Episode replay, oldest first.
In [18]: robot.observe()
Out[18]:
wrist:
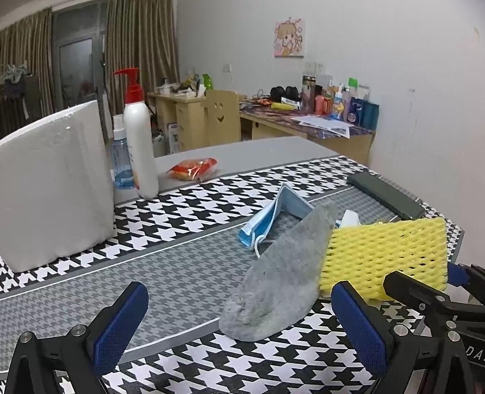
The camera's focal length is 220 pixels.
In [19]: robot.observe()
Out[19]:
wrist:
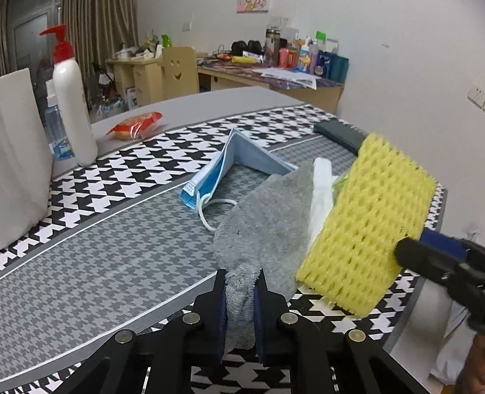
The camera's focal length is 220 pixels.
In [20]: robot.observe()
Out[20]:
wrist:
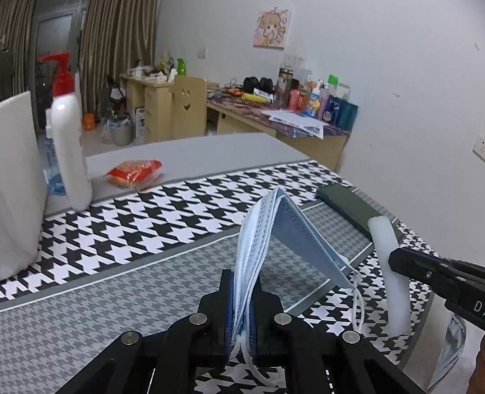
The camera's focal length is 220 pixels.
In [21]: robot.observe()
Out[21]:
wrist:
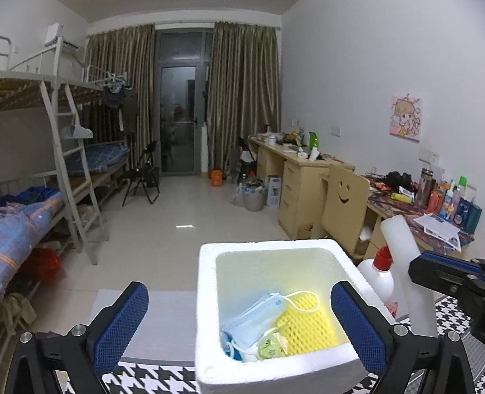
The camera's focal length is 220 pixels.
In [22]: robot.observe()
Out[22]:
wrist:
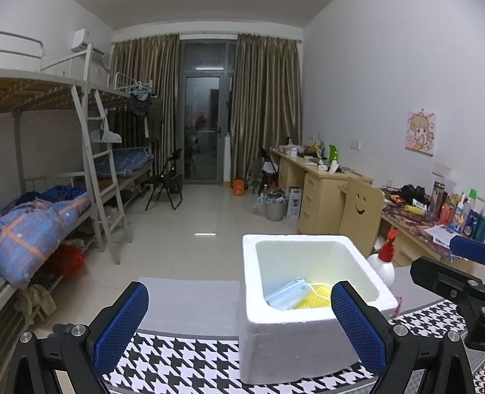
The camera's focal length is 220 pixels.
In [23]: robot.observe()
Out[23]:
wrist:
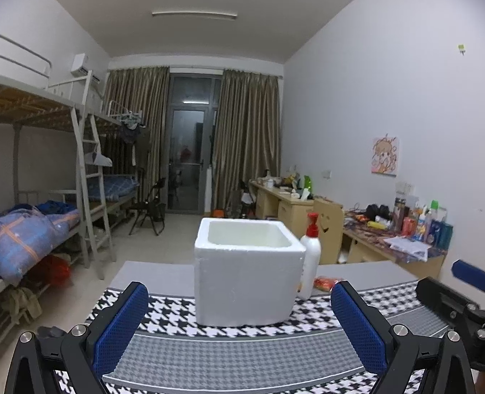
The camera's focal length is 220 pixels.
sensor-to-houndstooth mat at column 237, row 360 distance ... 27.1 centimetres.
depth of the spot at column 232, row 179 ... 388.6 centimetres.
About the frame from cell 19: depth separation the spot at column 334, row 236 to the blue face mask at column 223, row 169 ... 7.6 centimetres.
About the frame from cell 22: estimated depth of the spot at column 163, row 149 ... 349.3 centimetres.
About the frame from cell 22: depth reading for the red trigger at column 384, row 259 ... 29.4 centimetres.
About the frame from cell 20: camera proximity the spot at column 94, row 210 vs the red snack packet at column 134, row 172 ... The spot at column 94, row 210.
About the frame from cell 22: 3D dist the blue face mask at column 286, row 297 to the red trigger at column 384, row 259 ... 17.8 centimetres.
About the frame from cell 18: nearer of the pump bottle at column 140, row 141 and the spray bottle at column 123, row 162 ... The pump bottle.
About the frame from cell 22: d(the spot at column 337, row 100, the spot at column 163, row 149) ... 274.6 centimetres.
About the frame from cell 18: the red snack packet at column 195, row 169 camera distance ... 36.4 centimetres.
